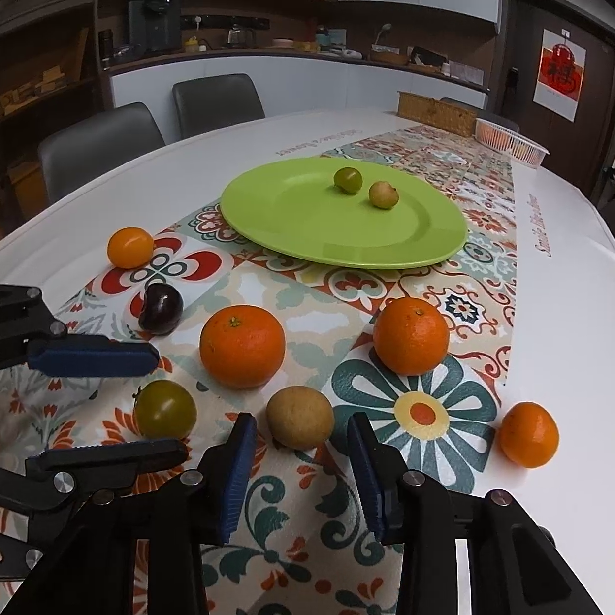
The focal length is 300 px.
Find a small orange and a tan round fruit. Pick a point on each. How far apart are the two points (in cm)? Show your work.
Small orange: at (241, 340), depth ≈ 12.7 cm
Tan round fruit: at (301, 418), depth ≈ 11.3 cm
Offset in the image plane ≈ 3.9 cm
Depth offset = 12.7 - 11.3 = 1.4 cm
Straight-line distance = √(offset in the image plane² + depth offset²) = √(3.9² + 1.4²) = 4.1 cm
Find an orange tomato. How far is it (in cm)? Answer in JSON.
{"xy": [129, 249], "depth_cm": 18.9}
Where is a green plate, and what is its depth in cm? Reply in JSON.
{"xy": [287, 205], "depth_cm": 25.7}
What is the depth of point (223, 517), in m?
0.067
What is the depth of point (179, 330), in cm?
16.9
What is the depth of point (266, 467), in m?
0.122
